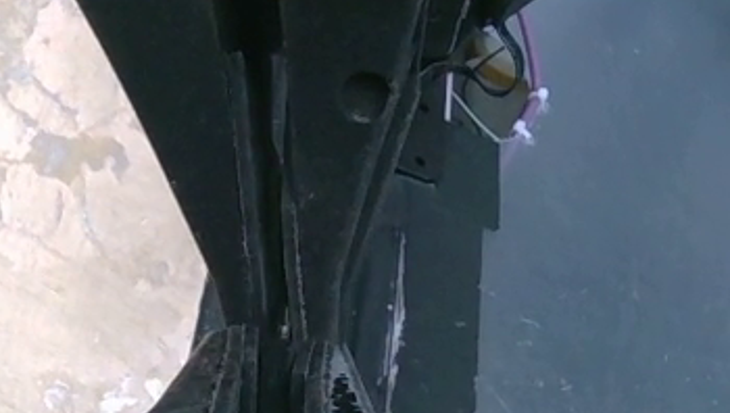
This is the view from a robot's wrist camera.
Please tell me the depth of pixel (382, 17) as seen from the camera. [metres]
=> 0.122 metres
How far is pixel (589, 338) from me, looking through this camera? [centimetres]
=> 52.5 centimetres
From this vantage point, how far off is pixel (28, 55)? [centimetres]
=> 44.3 centimetres
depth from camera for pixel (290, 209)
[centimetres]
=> 15.0 centimetres
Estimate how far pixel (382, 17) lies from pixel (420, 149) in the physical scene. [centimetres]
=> 40.8 centimetres
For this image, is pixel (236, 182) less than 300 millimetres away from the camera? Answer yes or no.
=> yes
